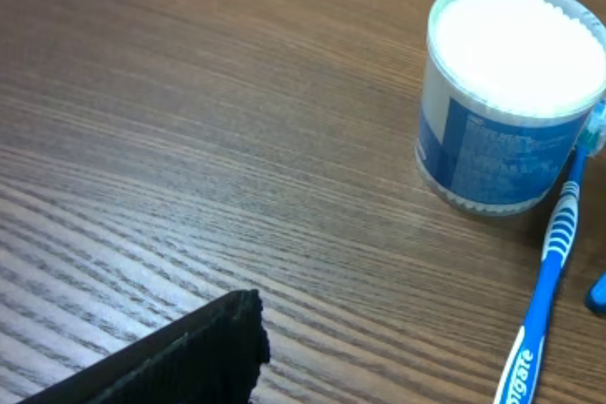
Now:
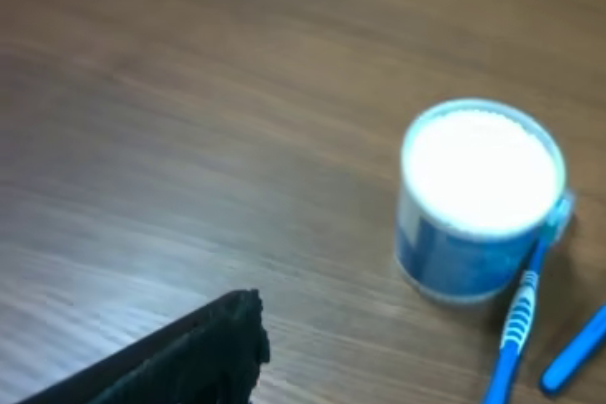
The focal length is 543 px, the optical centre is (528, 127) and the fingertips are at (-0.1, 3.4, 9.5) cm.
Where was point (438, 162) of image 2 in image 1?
[469, 38]
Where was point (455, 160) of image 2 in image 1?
[489, 38]
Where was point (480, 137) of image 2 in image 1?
[515, 17]
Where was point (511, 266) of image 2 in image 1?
[551, 174]
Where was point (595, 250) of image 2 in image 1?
out of view
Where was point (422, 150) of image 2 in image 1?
[450, 26]
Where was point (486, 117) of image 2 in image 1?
out of view
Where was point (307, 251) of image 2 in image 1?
[317, 155]
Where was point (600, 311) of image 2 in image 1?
out of view
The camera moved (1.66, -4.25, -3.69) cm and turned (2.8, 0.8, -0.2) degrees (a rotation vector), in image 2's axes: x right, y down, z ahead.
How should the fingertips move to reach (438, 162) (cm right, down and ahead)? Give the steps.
Same point in image 1: (469, 38)
Lens distortion: small
With the camera's turn undone = (469, 38) rotated by (-2.8, -0.8, 0.2) degrees = (462, 65)
Parallax in y = 65 − 162 = -97 px
Pixels from centre = 65 − 127 = -62 px
Depth = (focal length × move down − pixels from centre × move ahead) / parallax = (543 × (-4.25) − (-62) × (-3.69)) / (-97) = (-2307.75 − 228.78) / (-97) = -2536.53 / (-97) = 26.1 cm
Right of the camera = (x − centre x) × depth / focal length = (438 − 528) × 26.1 / 543 = -4.3 cm
Down from the camera = (y − centre y) × depth / focal length = (162 − 127) × 26.1 / 543 = 1.7 cm
From the fingertips = (right, down, depth) − fingertips = (-4.3, 1.7, 26.1) − (-0.1, 3.4, 9.5) = (-4.2, -1.7, 16.6) cm
Is that point where the fingertips would close? no
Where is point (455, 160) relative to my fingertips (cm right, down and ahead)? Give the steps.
Same point in image 1: (489, 38)
Lens distortion: small
With the camera's turn undone = (489, 38) rotated by (-2.8, -0.8, 0.2) degrees = (482, 65)
Parallax in y = 65 − 160 = -95 px
Pixels from centre = 65 − 127 = -62 px
Depth = (focal length × move down − pixels from centre × move ahead) / parallax = (543 × (-4.25) − (-62) × (-3.69)) / (-95) = (-2307.75 − 228.78) / (-95) = -2536.53 / (-95) = 26.7 cm
Right of the camera = (x − centre x) × depth / focal length = (455 − 528) × 26.7 / 543 = -3.6 cm
Down from the camera = (y − centre y) × depth / focal length = (160 − 127) × 26.7 / 543 = 1.6 cm
From the fingertips = (right, down, depth) − fingertips = (-3.6, 1.6, 26.7) − (-0.1, 3.4, 9.5) = (-3.5, -1.8, 17.2) cm
Is that point where the fingertips would close? no
